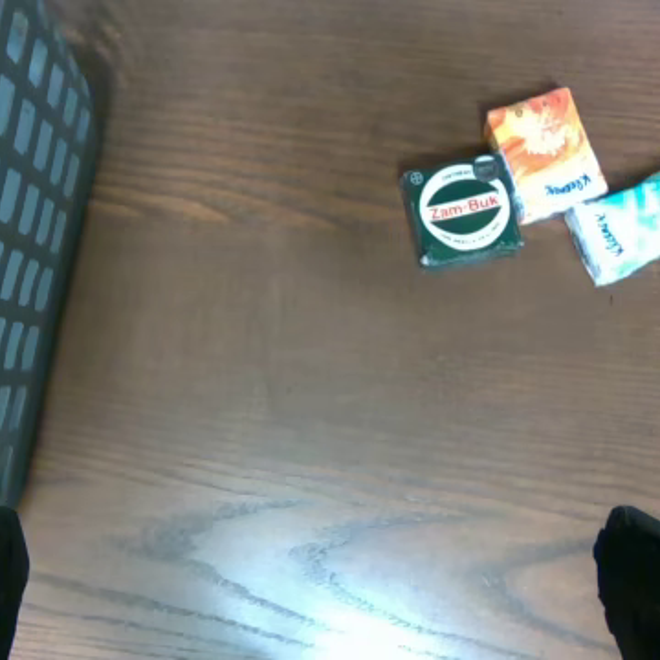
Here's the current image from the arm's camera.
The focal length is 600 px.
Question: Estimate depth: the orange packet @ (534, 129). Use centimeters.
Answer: 37.1 centimeters.

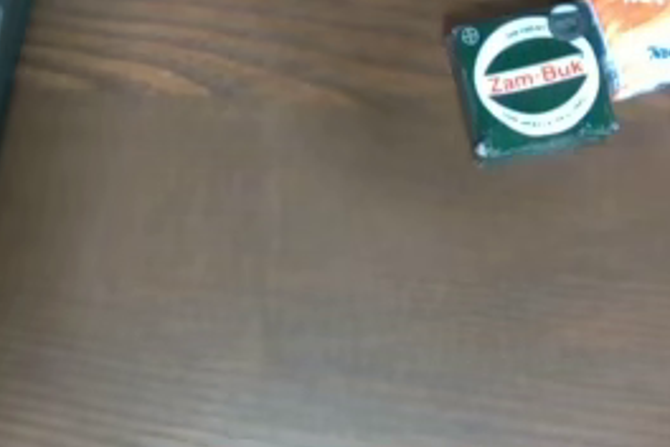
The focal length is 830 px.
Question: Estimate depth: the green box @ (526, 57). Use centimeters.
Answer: 37.3 centimeters.

